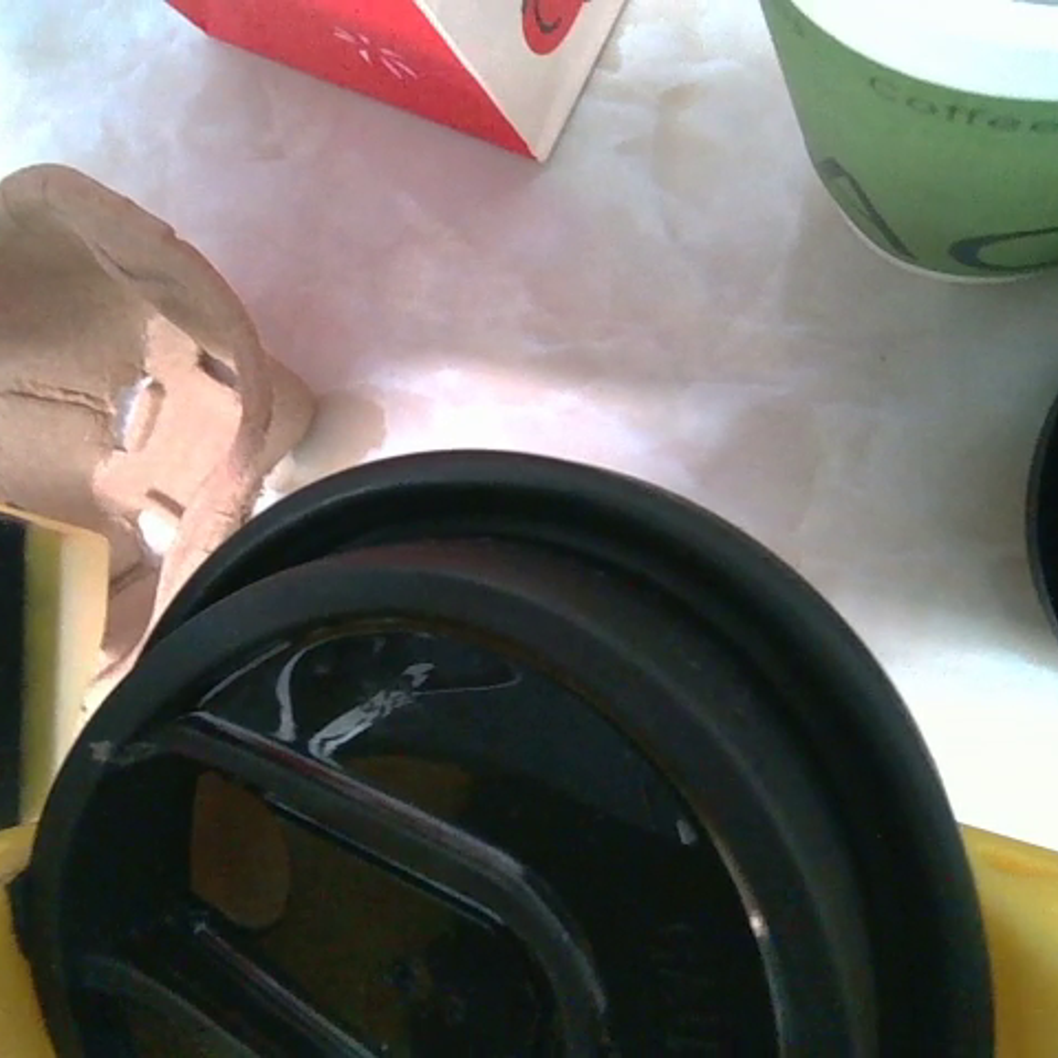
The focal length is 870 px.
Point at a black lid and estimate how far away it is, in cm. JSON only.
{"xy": [494, 761], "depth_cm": 6.7}
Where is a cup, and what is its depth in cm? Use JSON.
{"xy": [995, 137], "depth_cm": 8.7}
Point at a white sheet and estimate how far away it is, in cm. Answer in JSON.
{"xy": [655, 307], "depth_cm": 18.3}
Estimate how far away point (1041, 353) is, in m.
0.16
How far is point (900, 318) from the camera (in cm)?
16.6
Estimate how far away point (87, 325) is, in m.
0.22
